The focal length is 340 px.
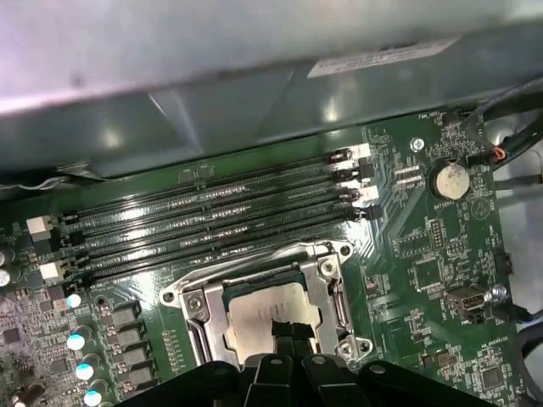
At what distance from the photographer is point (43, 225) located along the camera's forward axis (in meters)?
0.14

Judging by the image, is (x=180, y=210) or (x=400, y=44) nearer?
(x=400, y=44)

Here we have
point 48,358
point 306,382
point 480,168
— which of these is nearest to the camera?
point 306,382

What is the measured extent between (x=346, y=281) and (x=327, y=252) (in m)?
0.02

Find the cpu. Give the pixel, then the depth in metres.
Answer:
(264, 308), 0.170 metres

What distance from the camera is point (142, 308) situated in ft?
0.55

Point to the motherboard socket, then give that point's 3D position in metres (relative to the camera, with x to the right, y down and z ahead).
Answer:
[202, 316], at (-0.034, 0.054, 0.169)

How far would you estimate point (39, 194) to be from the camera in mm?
157

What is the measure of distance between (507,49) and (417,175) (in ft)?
0.35

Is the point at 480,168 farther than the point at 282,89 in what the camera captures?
Yes

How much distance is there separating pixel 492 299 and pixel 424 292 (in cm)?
4.5

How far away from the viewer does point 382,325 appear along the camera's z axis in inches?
7.44

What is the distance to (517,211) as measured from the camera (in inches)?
8.43

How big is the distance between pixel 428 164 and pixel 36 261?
0.21 meters

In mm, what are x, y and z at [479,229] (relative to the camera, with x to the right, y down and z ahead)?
(122, 12, 194)

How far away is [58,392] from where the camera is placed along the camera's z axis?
0.17m

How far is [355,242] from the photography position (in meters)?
0.18

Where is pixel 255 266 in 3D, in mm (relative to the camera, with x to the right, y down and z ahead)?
(-7, 30, 173)

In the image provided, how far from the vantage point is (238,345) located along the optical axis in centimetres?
17.0
